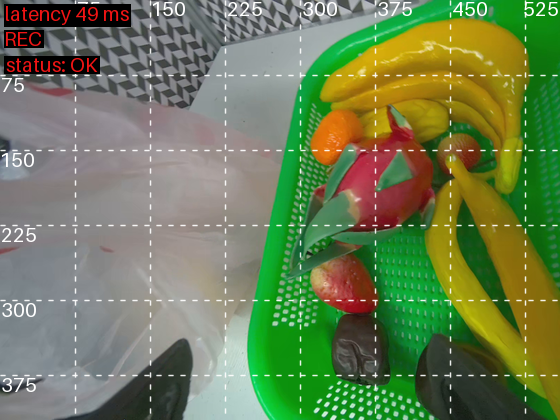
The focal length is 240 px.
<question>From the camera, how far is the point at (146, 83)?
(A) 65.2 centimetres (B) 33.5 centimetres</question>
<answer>A</answer>
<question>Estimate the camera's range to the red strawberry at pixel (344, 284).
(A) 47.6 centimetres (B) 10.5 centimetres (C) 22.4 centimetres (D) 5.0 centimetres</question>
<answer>C</answer>
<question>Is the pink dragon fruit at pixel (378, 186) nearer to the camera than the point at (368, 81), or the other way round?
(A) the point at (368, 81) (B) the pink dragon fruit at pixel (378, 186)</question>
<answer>B</answer>
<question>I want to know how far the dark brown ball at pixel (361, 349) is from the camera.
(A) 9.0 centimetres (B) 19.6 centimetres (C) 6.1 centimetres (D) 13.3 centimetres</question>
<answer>B</answer>
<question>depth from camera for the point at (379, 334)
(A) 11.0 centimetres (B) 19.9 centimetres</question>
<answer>B</answer>
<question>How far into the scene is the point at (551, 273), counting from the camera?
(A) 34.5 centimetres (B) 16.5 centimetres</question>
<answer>B</answer>
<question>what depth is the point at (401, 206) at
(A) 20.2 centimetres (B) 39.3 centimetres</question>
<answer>A</answer>
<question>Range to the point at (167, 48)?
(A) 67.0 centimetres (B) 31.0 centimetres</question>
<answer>A</answer>
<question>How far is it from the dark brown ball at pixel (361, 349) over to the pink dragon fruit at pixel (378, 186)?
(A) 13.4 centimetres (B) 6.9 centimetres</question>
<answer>A</answer>
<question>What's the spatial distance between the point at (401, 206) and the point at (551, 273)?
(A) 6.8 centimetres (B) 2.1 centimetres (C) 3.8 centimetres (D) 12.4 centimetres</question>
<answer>D</answer>
